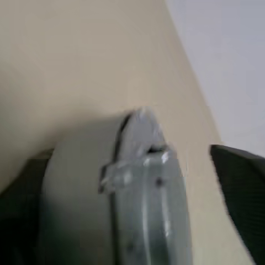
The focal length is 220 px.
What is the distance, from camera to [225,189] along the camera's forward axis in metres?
0.089

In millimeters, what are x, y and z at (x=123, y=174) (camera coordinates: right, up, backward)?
(-3, -12, -61)

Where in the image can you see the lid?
[146,182]

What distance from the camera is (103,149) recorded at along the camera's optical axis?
0.067 metres

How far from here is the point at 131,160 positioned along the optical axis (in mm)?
65

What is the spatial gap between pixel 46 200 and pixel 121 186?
2.5 cm

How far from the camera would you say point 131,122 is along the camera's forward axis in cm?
7.3

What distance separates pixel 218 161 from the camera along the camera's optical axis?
9.6 centimetres

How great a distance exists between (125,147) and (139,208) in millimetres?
18

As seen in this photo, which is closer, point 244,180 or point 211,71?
point 244,180

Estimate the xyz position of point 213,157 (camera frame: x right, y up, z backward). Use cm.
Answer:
(3.7, -1.1, -10.2)

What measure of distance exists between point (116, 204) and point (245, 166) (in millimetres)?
47

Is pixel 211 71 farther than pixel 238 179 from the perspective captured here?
Yes

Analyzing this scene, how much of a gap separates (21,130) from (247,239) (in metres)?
0.090

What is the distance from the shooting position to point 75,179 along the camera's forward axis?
0.209ft

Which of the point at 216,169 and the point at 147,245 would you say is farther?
the point at 216,169

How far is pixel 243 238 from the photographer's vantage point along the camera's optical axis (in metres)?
0.079

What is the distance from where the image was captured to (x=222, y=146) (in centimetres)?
9.9
